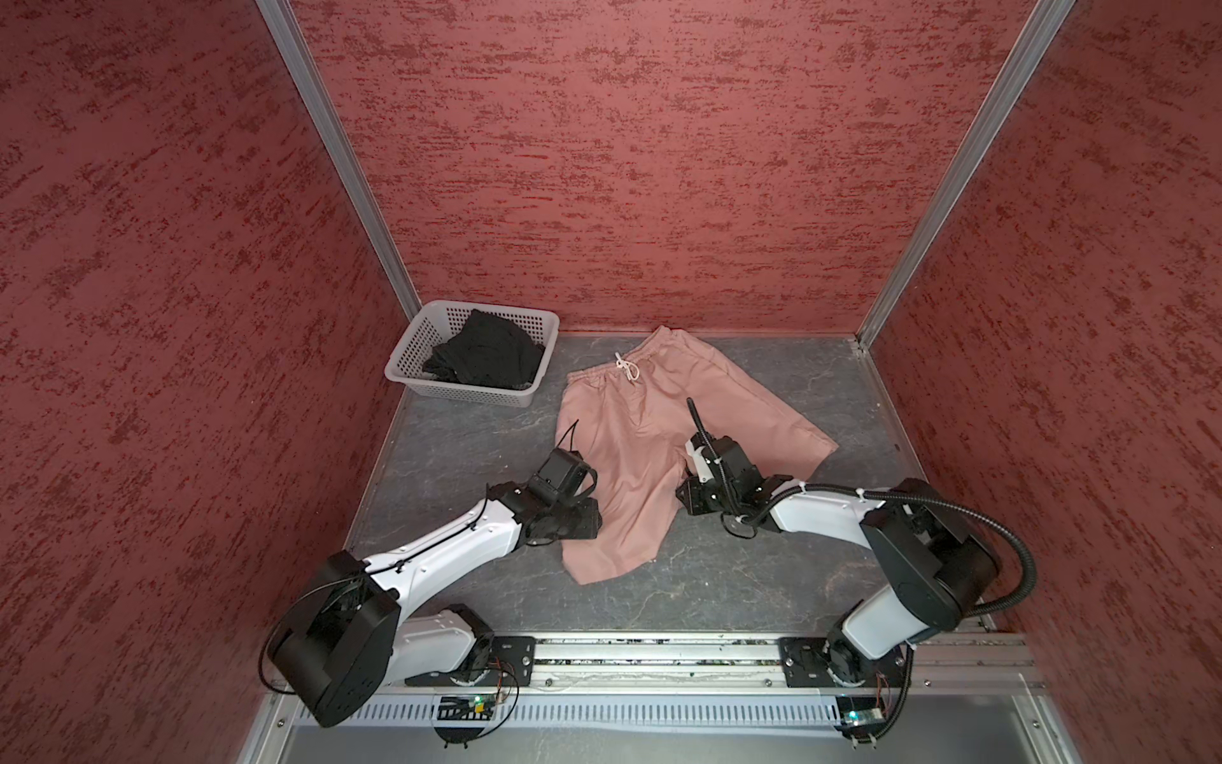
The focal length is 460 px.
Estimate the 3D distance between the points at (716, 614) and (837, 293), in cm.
81.9
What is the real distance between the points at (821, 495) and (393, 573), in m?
0.502
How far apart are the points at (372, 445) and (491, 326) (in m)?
0.384
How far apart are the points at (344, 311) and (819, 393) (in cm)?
106.7
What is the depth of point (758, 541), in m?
0.891
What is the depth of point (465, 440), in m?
1.031
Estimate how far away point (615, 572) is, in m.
0.841
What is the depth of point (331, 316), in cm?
87.9
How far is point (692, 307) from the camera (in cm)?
119.2
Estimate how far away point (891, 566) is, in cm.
48.5
